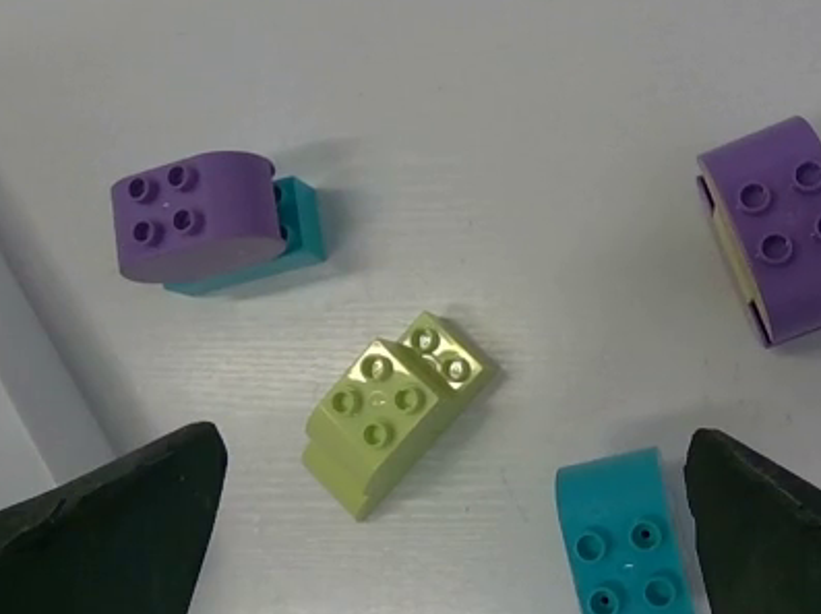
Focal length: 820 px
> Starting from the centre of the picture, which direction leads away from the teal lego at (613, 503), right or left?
Left.
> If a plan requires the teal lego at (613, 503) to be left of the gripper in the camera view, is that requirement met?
No.
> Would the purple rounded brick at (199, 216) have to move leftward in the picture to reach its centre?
No.
